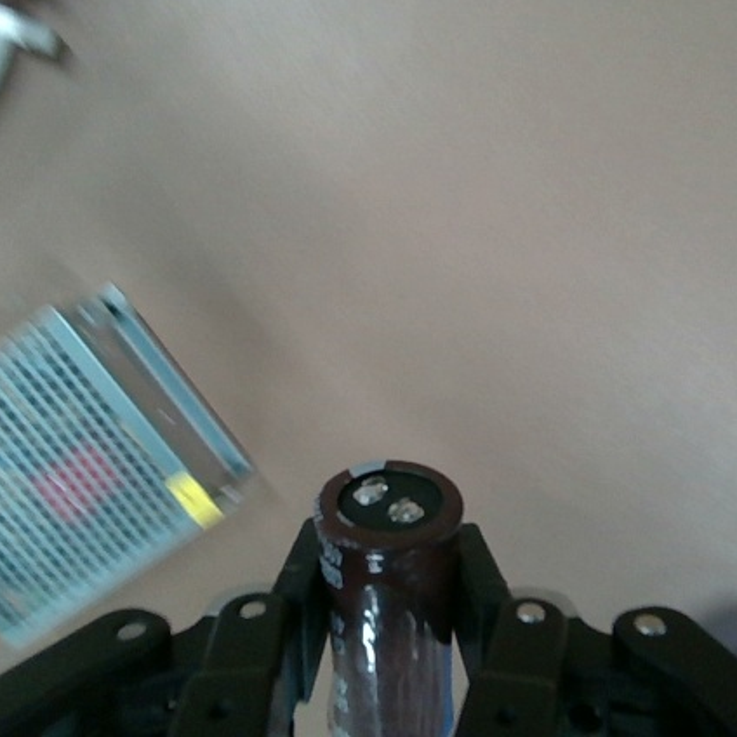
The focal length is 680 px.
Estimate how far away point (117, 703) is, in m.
0.103
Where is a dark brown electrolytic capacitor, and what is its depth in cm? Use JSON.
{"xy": [386, 515], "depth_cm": 13.6}
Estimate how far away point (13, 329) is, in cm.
28.8
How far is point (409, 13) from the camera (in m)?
0.265
